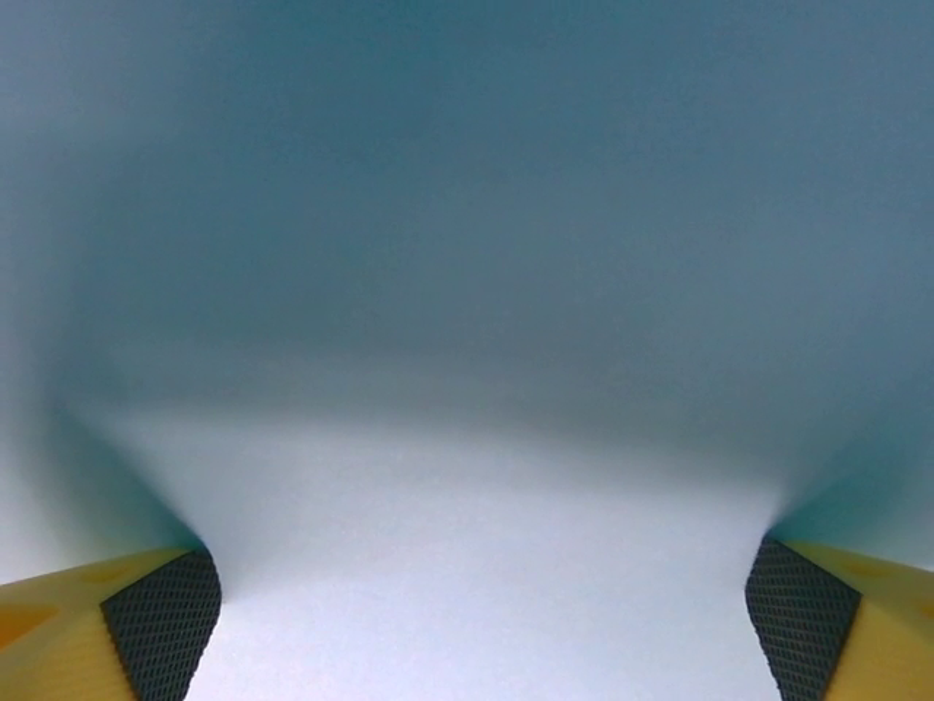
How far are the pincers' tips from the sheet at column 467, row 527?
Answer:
0.9 cm
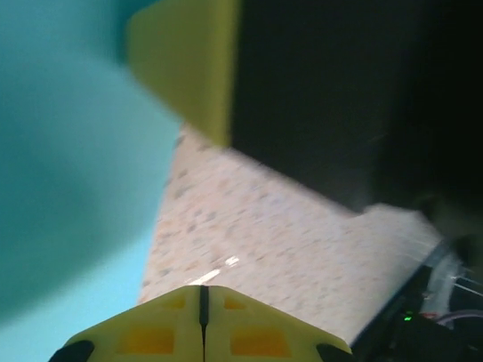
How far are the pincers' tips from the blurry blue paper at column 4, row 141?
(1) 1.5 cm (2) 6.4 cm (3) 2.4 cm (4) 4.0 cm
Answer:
(2) 6.4 cm
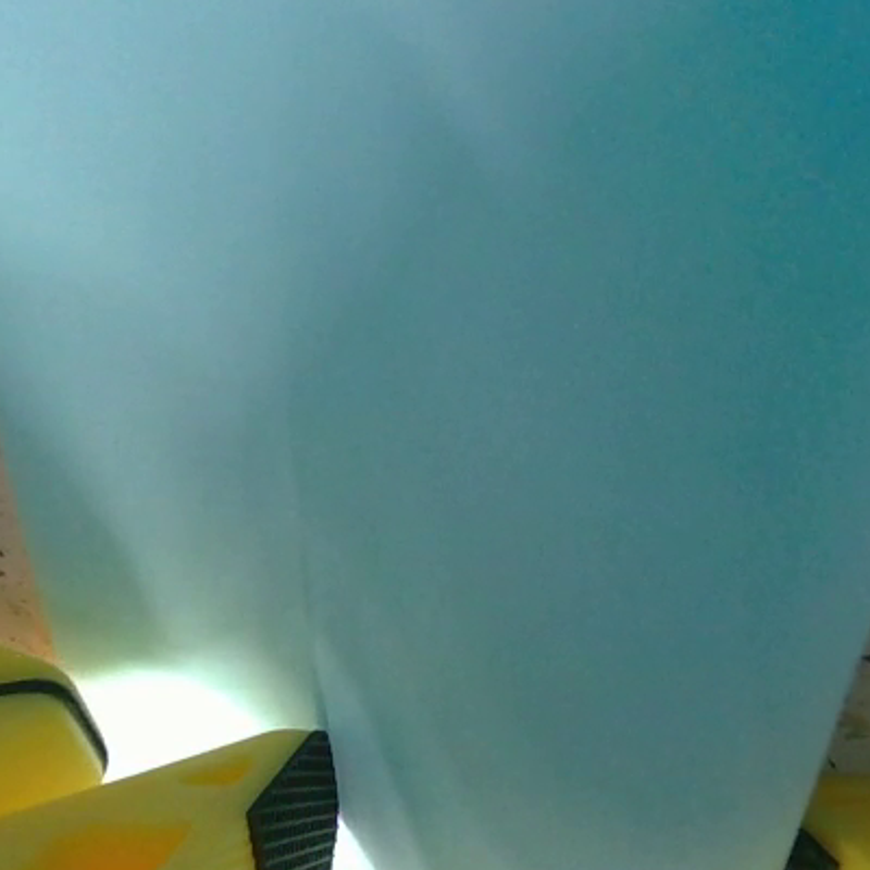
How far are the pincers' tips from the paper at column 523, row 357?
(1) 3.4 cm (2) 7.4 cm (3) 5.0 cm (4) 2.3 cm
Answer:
(3) 5.0 cm
